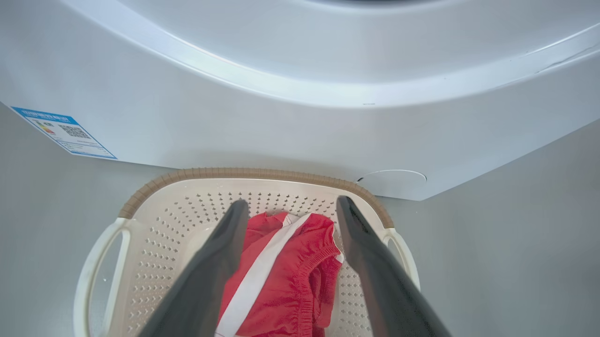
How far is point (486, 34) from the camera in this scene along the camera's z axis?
14.5 centimetres

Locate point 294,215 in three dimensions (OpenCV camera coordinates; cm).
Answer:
(-0.6, 7.4, 33.0)

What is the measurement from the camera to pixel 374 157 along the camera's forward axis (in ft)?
0.905

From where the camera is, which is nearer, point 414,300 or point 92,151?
point 414,300

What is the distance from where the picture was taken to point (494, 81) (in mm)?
162

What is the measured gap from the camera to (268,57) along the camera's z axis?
0.168 m

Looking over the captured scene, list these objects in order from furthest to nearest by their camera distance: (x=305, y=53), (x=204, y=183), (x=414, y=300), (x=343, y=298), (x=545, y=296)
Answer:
(x=545, y=296) > (x=343, y=298) > (x=204, y=183) > (x=305, y=53) > (x=414, y=300)

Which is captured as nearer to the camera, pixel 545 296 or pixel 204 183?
pixel 204 183

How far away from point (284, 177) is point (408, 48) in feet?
0.560

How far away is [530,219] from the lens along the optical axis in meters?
0.470

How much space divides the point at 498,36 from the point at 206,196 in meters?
0.302

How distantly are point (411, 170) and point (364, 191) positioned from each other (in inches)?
3.58

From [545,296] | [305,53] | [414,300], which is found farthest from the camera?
[545,296]

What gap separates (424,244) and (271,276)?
11.18 inches

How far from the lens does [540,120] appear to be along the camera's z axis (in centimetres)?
19.8

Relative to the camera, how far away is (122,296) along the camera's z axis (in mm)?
207

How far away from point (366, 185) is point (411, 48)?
0.233m

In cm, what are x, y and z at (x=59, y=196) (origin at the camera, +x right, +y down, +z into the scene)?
(-35.0, 4.7, 31.7)

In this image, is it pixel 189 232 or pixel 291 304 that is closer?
pixel 291 304

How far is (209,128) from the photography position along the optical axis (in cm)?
22.5

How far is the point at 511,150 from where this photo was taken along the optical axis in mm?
250

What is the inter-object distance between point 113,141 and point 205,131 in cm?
11.6

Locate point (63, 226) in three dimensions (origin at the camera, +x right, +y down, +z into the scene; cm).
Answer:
(-33.0, 8.7, 30.4)
